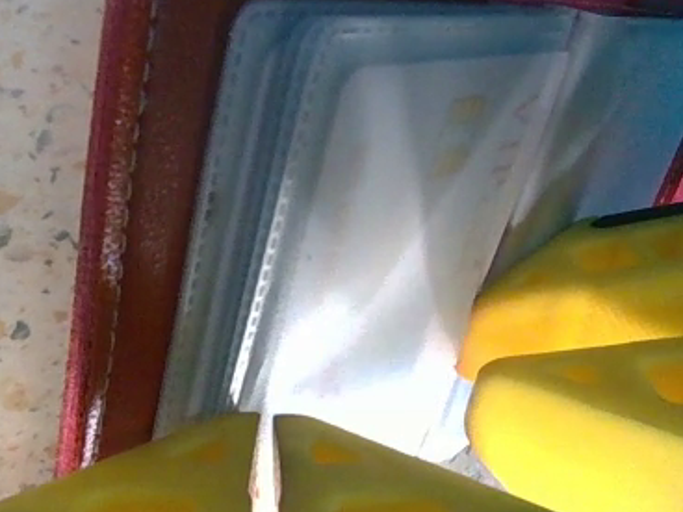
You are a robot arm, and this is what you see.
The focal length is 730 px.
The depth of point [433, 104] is 9.4 centimetres.
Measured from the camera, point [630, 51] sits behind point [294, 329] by 3.7 centimetres.
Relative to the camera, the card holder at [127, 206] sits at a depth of 7.0 centimetres.
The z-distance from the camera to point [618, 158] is 15.1 centimetres.
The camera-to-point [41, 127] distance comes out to 6.4 centimetres.
